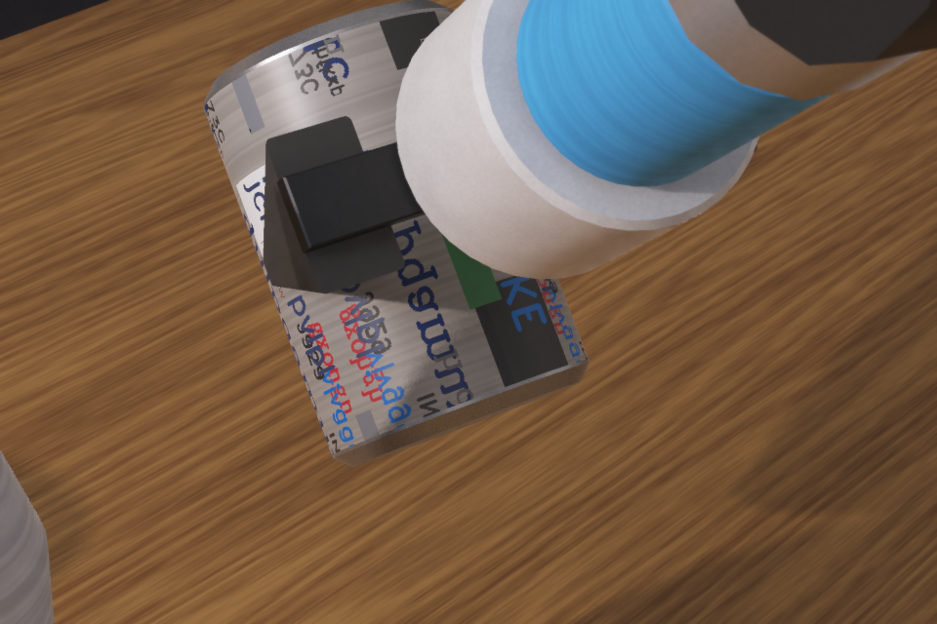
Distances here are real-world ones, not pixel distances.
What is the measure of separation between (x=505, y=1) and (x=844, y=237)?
0.465 m

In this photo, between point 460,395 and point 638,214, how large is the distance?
0.393ft

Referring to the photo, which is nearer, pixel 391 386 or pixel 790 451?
pixel 391 386

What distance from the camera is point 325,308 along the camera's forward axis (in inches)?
22.15

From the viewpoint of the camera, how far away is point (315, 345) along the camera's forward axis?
1.865 feet

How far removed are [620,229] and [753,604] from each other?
264 millimetres

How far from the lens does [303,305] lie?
568 millimetres

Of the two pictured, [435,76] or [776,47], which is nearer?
[776,47]

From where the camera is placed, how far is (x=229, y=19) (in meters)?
1.050

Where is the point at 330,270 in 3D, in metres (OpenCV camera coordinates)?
(-0.031, -0.009, 0.484)

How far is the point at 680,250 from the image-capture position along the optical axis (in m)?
0.871

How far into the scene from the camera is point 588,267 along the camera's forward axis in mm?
486

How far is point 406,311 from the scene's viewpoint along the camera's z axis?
0.554 meters

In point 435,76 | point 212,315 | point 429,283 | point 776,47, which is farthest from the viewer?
point 212,315

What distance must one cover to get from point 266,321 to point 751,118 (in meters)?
0.438

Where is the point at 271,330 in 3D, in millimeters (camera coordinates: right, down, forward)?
(-73, 7, 809)

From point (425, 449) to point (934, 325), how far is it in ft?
0.701

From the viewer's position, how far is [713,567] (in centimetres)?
69.5

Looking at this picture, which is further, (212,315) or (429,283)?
(212,315)

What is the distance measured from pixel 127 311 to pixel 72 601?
0.564 feet

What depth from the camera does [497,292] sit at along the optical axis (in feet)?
1.836

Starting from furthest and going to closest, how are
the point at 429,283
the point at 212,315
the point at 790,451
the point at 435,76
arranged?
the point at 212,315 → the point at 790,451 → the point at 429,283 → the point at 435,76

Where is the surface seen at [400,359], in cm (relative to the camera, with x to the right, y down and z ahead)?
(-1.7, 1.2, 55.4)
